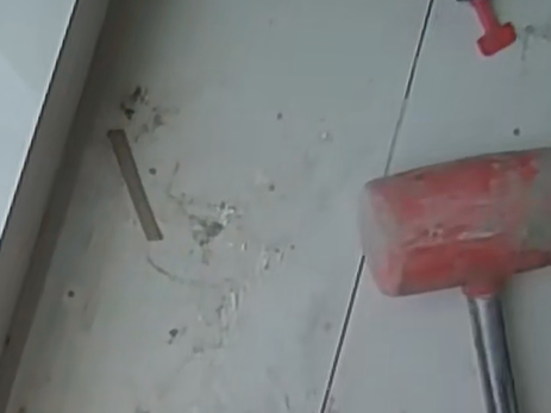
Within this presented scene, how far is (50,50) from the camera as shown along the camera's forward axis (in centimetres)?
44.1

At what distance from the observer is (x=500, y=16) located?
554 mm

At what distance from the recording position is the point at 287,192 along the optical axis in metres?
0.531

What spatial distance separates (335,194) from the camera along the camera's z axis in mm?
532

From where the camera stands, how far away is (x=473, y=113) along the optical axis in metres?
0.549

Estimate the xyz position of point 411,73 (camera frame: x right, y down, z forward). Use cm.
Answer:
(8.7, -8.5, 54.6)

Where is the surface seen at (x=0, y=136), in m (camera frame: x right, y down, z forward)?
(-0.135, -0.035, 0.432)

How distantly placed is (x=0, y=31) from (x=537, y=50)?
32.9 cm

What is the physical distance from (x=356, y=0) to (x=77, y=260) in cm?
23.6

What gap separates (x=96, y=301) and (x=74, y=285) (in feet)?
0.054

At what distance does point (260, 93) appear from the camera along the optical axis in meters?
0.536

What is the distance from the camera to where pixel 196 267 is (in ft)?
1.715

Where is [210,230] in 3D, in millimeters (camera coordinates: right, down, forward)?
(-40, 14, 526)

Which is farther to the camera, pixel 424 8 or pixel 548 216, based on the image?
pixel 424 8

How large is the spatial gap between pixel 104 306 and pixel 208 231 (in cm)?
7.6

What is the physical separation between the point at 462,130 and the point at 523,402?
0.181 metres

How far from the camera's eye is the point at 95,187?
0.518m

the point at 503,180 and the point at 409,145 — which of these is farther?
the point at 409,145

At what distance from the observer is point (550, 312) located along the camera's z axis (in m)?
0.542
